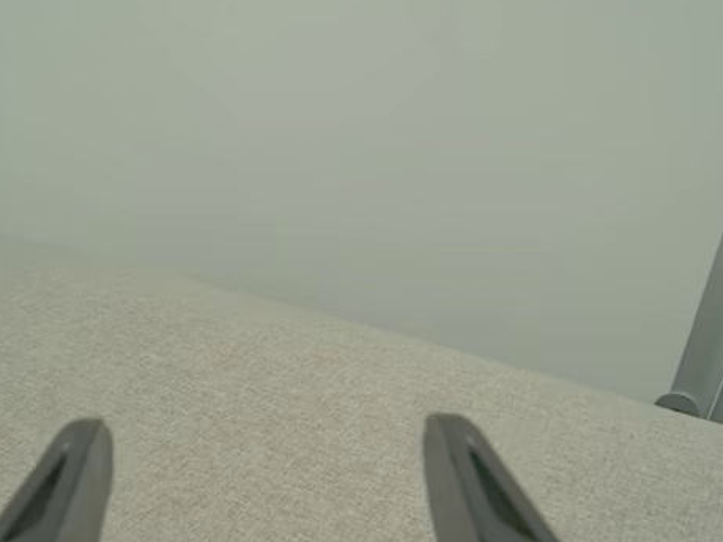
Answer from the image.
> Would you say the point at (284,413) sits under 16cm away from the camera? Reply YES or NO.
NO
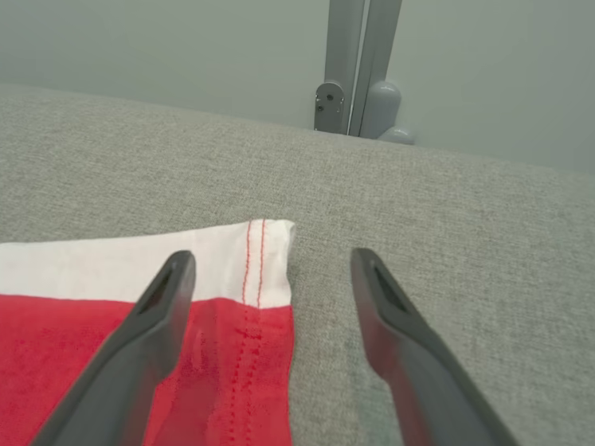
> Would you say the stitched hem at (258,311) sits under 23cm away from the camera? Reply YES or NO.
YES
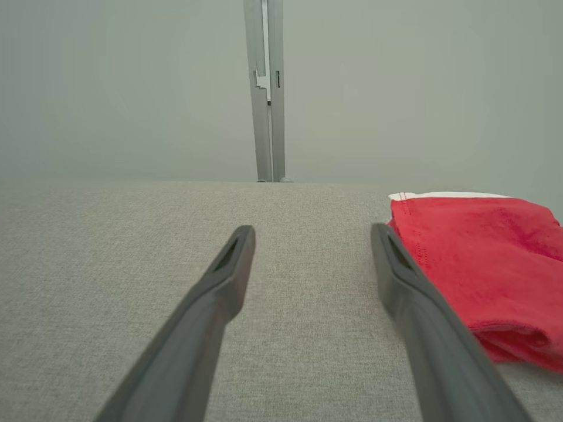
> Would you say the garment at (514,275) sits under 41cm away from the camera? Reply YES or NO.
YES
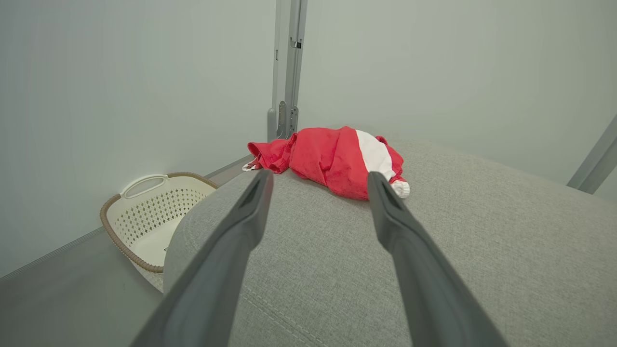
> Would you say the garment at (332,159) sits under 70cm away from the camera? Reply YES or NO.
YES
